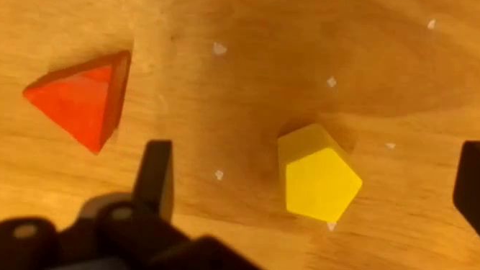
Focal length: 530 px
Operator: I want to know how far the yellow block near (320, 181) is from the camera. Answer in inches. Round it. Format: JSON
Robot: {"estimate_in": 11}
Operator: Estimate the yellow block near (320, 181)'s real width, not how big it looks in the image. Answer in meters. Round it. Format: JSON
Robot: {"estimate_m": 0.04}
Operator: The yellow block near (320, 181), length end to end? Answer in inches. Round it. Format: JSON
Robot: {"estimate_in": 2}
